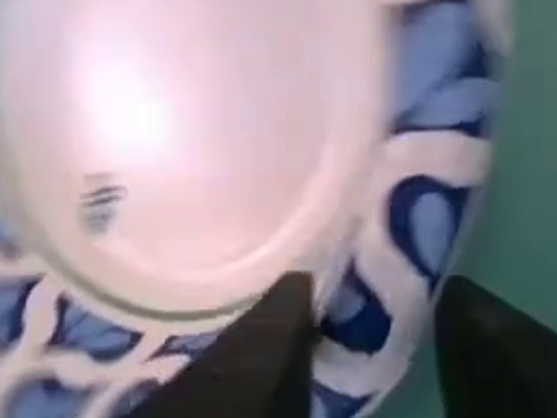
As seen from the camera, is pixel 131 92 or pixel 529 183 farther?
pixel 131 92

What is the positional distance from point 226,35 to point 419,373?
8.1cm

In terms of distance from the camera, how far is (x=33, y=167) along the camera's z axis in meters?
0.17

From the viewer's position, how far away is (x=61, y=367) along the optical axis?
14.0 centimetres

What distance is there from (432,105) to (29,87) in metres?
0.11

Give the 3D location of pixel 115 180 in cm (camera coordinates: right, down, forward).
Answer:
(-3.7, -0.7, 16.1)

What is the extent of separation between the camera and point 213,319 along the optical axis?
14.2 cm

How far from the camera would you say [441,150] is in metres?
0.10

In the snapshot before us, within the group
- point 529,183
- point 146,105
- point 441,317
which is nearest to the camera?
point 441,317

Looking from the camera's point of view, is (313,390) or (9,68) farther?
(9,68)

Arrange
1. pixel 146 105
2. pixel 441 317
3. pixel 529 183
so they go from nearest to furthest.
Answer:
pixel 441 317 → pixel 529 183 → pixel 146 105

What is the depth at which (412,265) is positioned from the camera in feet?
0.33

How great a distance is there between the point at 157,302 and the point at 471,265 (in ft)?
0.21

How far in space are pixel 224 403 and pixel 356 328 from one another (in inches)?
1.53

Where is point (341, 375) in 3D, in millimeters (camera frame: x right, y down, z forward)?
(9, 24, 102)

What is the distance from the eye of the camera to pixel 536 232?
13.0 centimetres

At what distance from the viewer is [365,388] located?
10.2 cm

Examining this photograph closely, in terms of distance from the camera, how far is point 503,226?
134mm

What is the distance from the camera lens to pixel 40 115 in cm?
17.0

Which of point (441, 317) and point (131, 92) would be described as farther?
point (131, 92)

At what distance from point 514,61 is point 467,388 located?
0.278ft

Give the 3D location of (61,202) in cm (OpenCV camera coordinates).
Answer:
(-4.9, -0.2, 16.4)

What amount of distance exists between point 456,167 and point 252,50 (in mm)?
65
